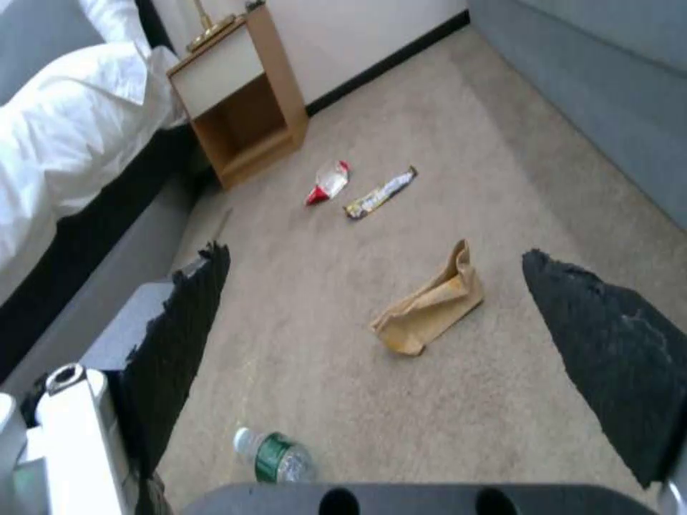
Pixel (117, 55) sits 115.7 centimetres from the camera.
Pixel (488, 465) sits 40.6 centimetres from the camera.
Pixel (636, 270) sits 47.3 centimetres from the camera.
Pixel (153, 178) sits 133.7 centimetres from the camera.
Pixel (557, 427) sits 39.8 centimetres from the camera.
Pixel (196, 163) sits 178.7 centimetres from the camera.
